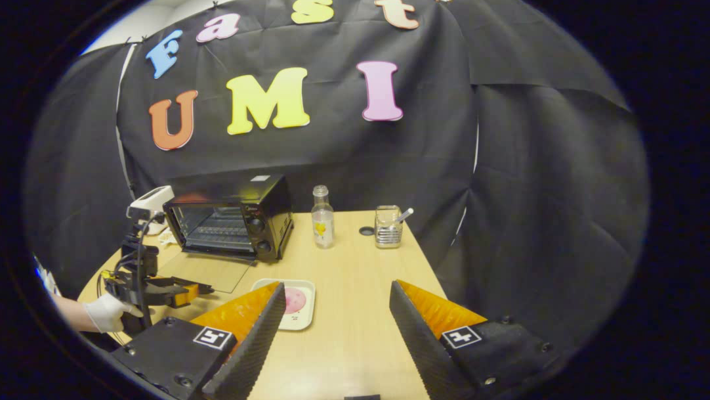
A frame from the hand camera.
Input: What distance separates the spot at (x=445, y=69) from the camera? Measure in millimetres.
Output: 689 millimetres
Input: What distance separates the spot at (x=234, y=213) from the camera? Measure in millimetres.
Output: 657 millimetres
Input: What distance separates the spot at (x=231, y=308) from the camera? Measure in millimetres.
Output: 90 millimetres
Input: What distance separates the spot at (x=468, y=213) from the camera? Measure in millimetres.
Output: 906 millimetres
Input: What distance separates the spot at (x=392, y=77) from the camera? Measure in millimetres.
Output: 700 millimetres
